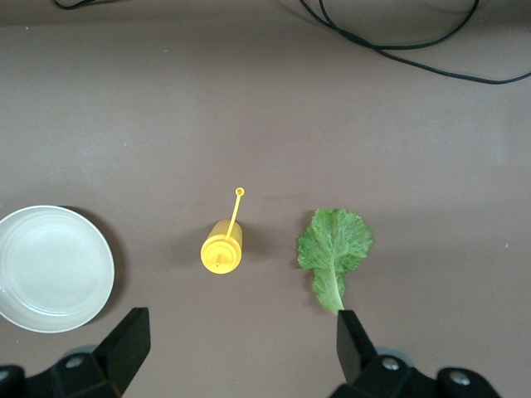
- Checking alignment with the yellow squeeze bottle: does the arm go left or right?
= left
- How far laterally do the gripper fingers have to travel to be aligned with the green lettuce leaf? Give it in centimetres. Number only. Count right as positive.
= +12.3
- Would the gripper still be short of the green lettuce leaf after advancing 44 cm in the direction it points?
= No
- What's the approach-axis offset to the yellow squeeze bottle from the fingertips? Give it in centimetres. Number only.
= 20.3
